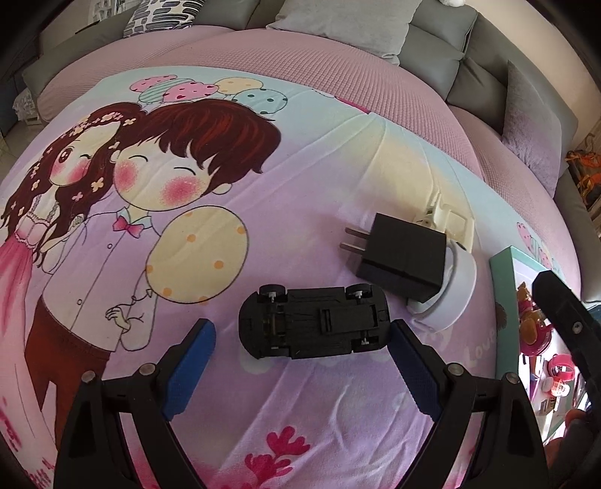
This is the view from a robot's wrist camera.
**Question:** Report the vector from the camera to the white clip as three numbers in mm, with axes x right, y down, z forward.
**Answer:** [116, -29, 153]

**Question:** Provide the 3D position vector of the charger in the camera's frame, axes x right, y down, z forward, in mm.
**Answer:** [59, -1, 122]

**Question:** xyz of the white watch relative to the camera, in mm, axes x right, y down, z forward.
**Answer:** [86, 22, 109]

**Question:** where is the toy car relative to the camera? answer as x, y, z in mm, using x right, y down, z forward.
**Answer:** [7, 29, 104]

